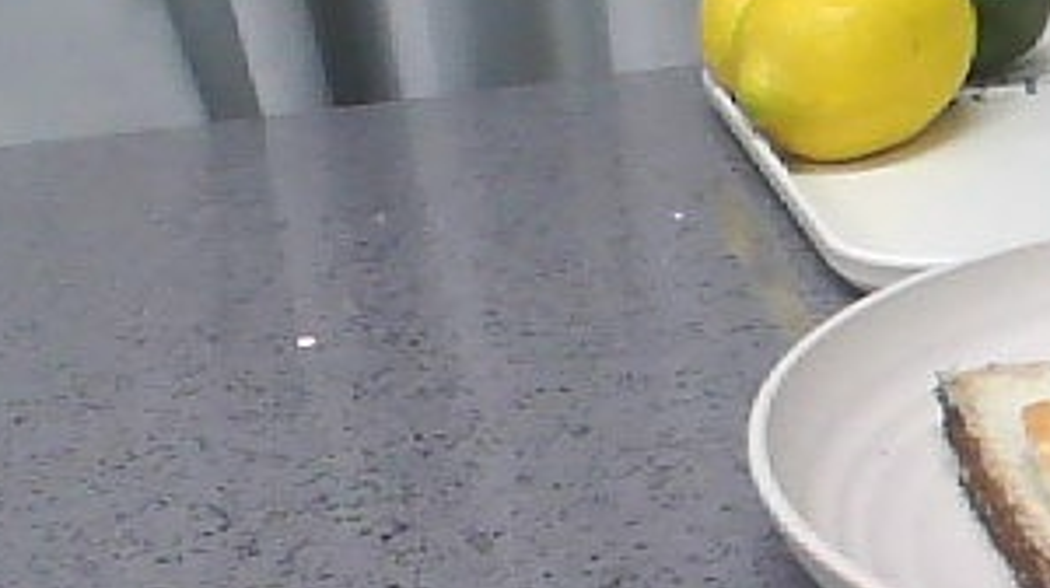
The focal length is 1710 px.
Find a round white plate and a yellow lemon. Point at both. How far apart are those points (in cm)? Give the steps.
Round white plate: at (852, 470), depth ~ 31.4 cm
Yellow lemon: at (852, 43), depth ~ 49.8 cm
Offset in the image plane ~ 12.7 cm
Depth offset = 49.8 - 31.4 = 18.4 cm
Straight-line distance = sqrt(offset in the image plane**2 + depth offset**2) = sqrt(12.7**2 + 18.4**2) = 22.4 cm
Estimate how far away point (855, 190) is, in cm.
50.1
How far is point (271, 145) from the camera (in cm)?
63.5
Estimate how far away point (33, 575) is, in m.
0.340
